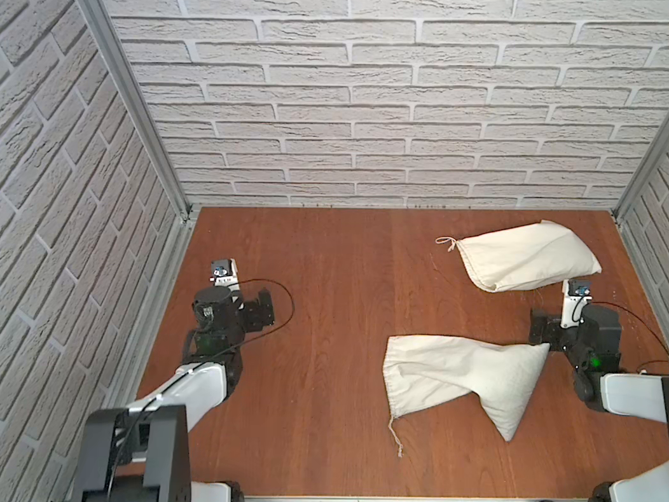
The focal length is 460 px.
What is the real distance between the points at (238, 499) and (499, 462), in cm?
45.3
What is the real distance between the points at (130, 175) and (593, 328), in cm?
98.1
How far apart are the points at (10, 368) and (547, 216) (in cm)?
116.9
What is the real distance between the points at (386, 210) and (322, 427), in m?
0.59
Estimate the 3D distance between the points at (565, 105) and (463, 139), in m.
0.23
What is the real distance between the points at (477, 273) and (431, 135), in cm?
34.6
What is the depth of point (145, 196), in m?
1.09
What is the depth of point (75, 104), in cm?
82.7
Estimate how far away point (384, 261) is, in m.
1.12
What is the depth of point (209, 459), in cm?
84.0
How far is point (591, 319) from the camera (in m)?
0.74
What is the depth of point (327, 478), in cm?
82.1
